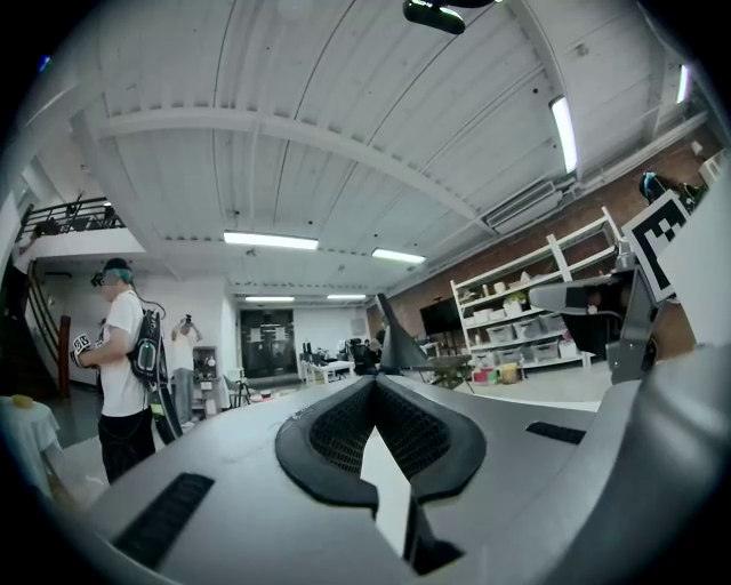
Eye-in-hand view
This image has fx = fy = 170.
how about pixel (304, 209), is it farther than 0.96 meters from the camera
yes

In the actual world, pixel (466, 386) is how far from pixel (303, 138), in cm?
~398.8 centimeters

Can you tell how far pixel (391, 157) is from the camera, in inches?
~63.5 inches

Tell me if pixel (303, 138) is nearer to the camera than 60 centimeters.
no

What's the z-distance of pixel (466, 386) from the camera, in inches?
~100.3 inches

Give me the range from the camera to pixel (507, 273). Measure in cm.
~283.6 centimeters

